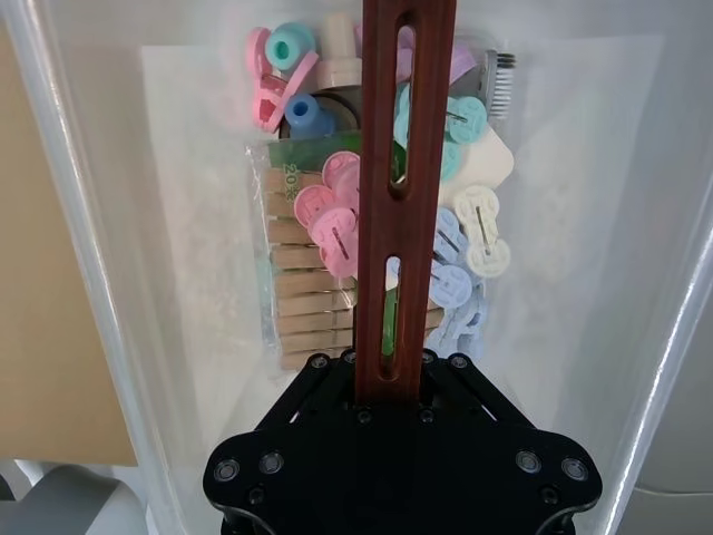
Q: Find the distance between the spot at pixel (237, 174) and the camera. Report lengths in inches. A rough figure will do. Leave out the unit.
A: 11
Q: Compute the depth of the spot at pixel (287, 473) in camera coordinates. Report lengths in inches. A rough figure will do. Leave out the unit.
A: 4
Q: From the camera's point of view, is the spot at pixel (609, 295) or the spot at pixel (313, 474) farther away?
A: spot at pixel (609, 295)
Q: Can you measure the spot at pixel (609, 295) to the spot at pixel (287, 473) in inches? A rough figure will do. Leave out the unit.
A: 11
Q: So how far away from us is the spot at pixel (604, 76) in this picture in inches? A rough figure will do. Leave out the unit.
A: 10
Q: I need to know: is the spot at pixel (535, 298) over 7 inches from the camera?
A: yes
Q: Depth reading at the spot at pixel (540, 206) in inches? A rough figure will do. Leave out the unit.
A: 11
